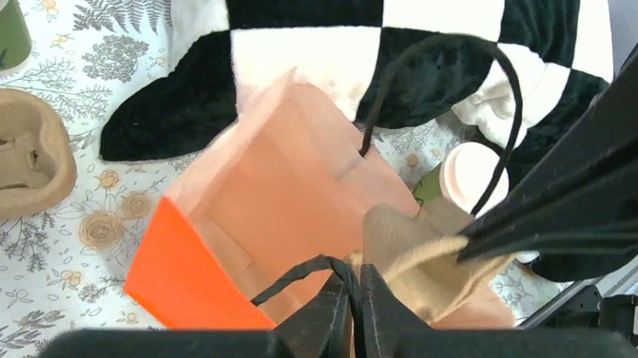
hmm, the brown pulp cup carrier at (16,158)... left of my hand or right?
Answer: Left
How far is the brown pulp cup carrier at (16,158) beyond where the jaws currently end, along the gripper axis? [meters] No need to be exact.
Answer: Approximately 0.20 meters
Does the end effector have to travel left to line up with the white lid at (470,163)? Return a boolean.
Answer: False
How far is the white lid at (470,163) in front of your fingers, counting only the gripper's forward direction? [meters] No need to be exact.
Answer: Approximately 0.27 meters
